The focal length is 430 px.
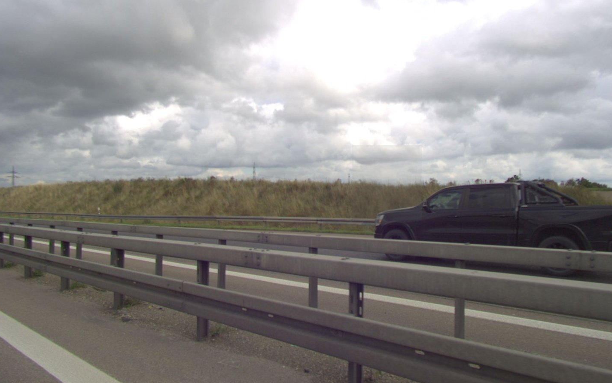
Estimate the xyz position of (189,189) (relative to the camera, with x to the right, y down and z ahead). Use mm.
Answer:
(-14718, -245, 53892)

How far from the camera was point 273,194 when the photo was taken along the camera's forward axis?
45070 mm

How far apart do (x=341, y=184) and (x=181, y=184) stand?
77.4ft

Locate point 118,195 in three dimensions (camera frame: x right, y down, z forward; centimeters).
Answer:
(-2741, 55, 6249)

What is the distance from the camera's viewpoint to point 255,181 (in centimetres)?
4795

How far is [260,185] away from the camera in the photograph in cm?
4788

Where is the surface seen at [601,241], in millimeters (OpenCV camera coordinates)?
(5548, 914, 8052)

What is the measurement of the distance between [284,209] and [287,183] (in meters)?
5.65

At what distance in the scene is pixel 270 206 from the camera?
42.8 m

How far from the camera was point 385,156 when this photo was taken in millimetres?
24165

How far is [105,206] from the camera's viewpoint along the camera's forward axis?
6007cm

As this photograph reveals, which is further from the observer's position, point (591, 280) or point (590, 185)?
point (590, 185)

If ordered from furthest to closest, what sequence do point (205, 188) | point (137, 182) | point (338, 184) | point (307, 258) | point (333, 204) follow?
point (137, 182)
point (205, 188)
point (338, 184)
point (333, 204)
point (307, 258)

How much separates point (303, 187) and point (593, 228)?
3608cm

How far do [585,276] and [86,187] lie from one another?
3245 inches

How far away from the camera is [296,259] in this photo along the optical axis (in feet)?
38.2

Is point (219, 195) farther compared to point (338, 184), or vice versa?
point (219, 195)

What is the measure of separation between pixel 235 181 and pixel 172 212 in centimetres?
833

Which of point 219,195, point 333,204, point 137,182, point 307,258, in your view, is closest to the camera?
point 307,258

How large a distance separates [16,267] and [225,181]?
41.2 metres

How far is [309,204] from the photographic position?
40461mm

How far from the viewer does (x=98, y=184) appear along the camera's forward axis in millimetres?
70699

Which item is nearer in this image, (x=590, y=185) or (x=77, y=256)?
(x=590, y=185)
